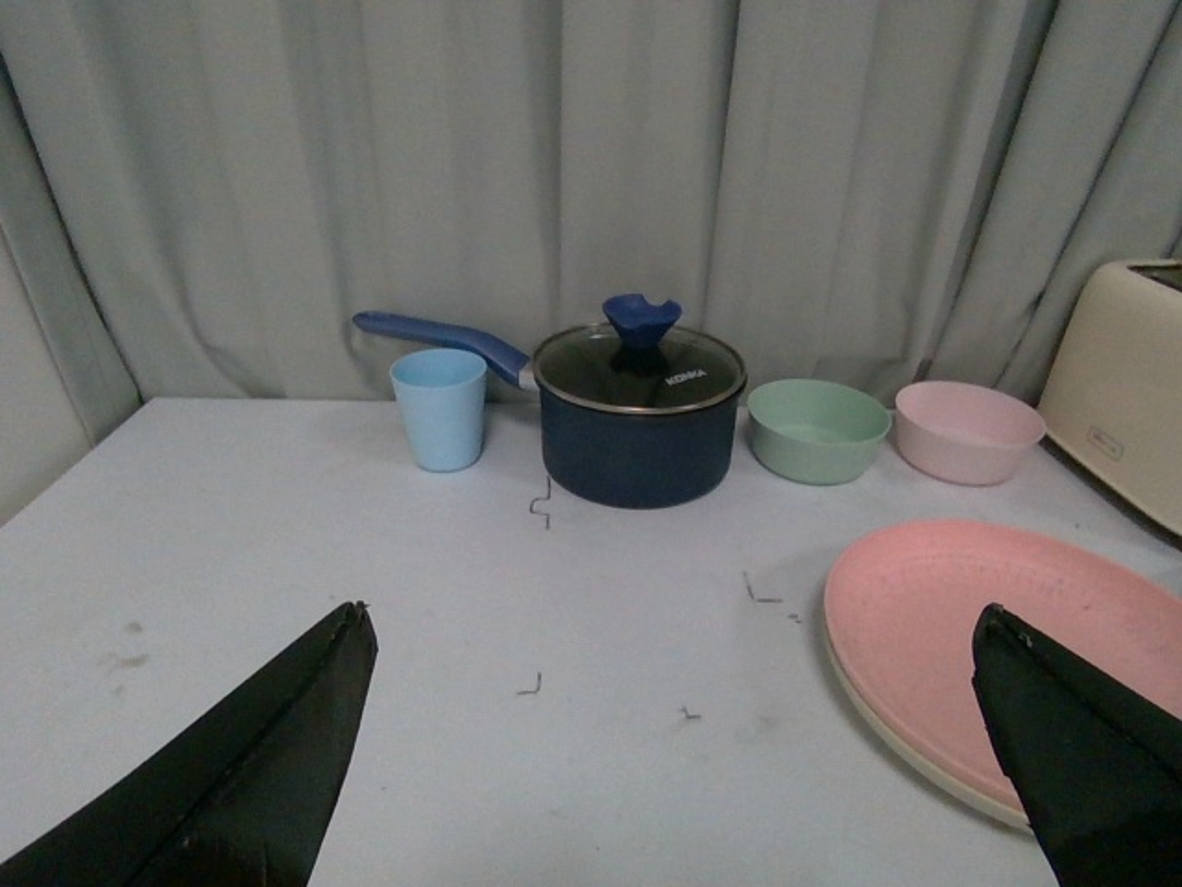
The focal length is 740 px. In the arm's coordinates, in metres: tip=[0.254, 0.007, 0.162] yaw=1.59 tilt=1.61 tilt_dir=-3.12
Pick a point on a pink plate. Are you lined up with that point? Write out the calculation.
Pink plate: at (942, 619)
Where the gripper would land if it went straight down: below the picture
Gap right in the picture ≈ 0.218 m
Gap up in the picture ≈ 0.274 m
Picture right, in the arm's axes = (cos(yaw), sin(yaw)) = (cos(1.59), sin(1.59)) = (-0.019, 1.000)
Picture up, in the arm's axes = (-sin(yaw), cos(yaw)) = (-1.000, -0.019)
Move = gap right · picture right + gap up · picture up = 0.218 · (-0.019, 1.000) + 0.274 · (-1.000, -0.019) = (-0.278, 0.213) m
New position = tip + move = (0.254, 0.007) + (-0.278, 0.213) = (-0.024, 0.220) m
Length of the move = √((-0.278)² + 0.213²) = 0.350 m
Lined up (within 0.02 m)? 0.350 ≥ 0.02, so no
